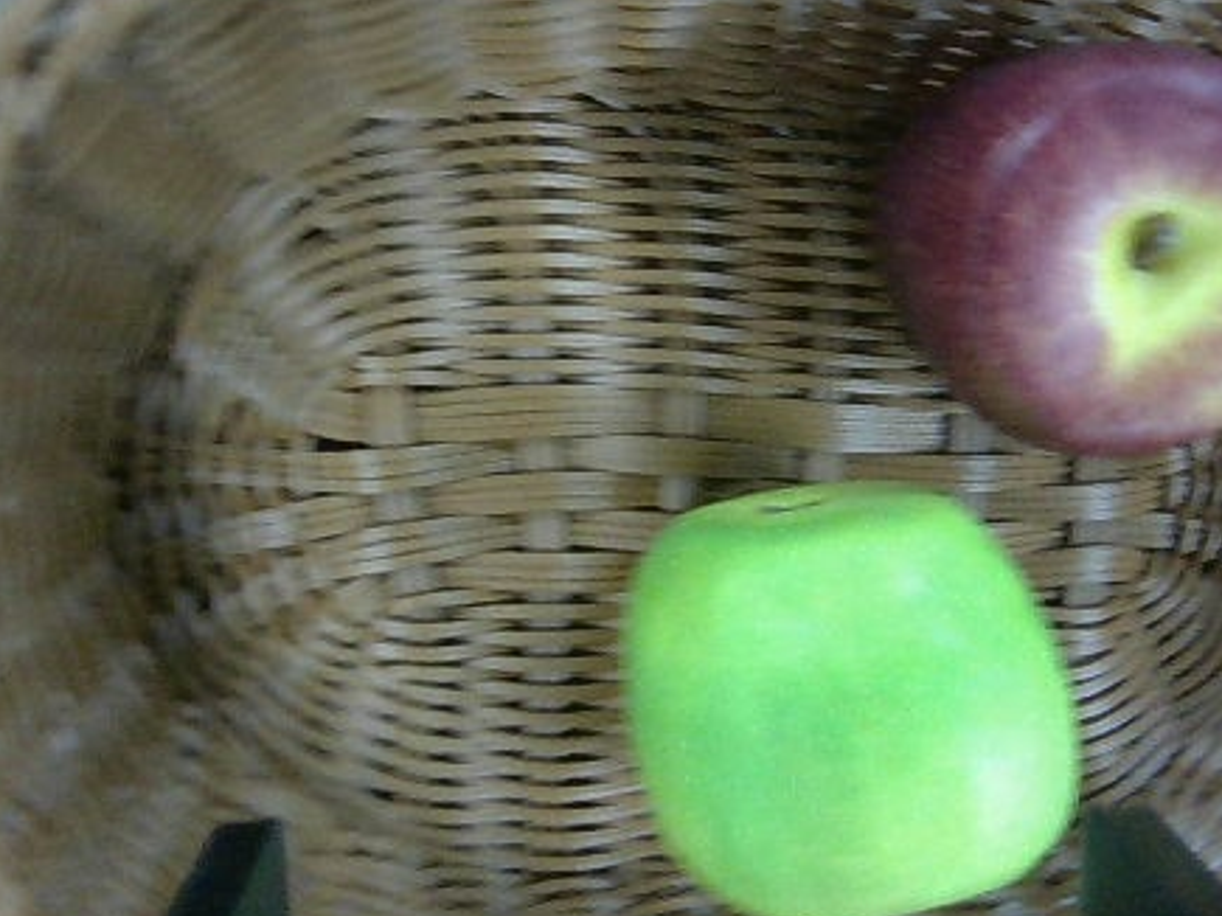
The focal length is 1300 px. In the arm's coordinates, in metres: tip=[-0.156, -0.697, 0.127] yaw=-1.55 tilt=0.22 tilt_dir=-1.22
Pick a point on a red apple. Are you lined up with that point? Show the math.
Red apple: at (1113, 214)
Spot straight below the gripper: (528, 643)
Offset right in the picture ~ 0.095 m
Offset up in the picture ~ 0.082 m
Picture right, in the arm's axes = (cos(yaw), sin(yaw)) = (cos(-1.55), sin(-1.55)) = (0.021, -1.000)
Picture up, in the arm's axes = (-sin(yaw), cos(yaw)) = (1.000, 0.021)
Move = offset right * picture right + offset up * picture up = 0.095 * (0.021, -1.000) + 0.082 * (1.000, 0.021) = (0.084, -0.093) m
Goal = tip + move = (-0.156, -0.697) + (0.084, -0.093) = (-0.072, -0.790) m
Distance to move = sqrt(0.084**2 + (-0.093)**2) = 0.125 m
Lined up (within 0.02 m)? 0.125 >= 0.02, so no
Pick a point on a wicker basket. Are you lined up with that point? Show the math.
Wicker basket: at (377, 237)
Spot straight below the gripper: (528, 643)
Offset right in the picture ~ -0.029 m
Offset up in the picture ~ 0.084 m
Picture right, in the arm's axes = (cos(yaw), sin(yaw)) = (cos(-1.55), sin(-1.55)) = (0.021, -1.000)
Picture up, in the arm's axes = (-sin(yaw), cos(yaw)) = (1.000, 0.021)
Move = offset right * picture right + offset up * picture up = -0.029 * (0.021, -1.000) + 0.084 * (1.000, 0.021) = (0.083, 0.031) m
Goal = tip + move = (-0.156, -0.697) + (0.083, 0.031) = (-0.073, -0.666) m
Distance to move = sqrt(0.083**2 + 0.031**2) = 0.089 m
Lined up (within 0.02 m)? 0.089 >= 0.02, so no
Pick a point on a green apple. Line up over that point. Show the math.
Green apple: at (849, 692)
Spot straight below the gripper: (528, 643)
Offset right in the picture ~ 0.043 m
Offset up in the picture ~ 0.003 m
Picture right, in the arm's axes = (cos(yaw), sin(yaw)) = (cos(-1.55), sin(-1.55)) = (0.021, -1.000)
Picture up, in the arm's axes = (-sin(yaw), cos(yaw)) = (1.000, 0.021)
Move = offset right * picture right + offset up * picture up = 0.043 * (0.021, -1.000) + 0.003 * (1.000, 0.021) = (0.004, -0.043) m
Goal = tip + move = (-0.156, -0.697) + (0.004, -0.043) = (-0.152, -0.740) m
Distance to move = sqrt(0.004**2 + (-0.043)**2) = 0.043 m
Lined up before the move (within 0.02 m)? 0.043 >= 0.02, so no
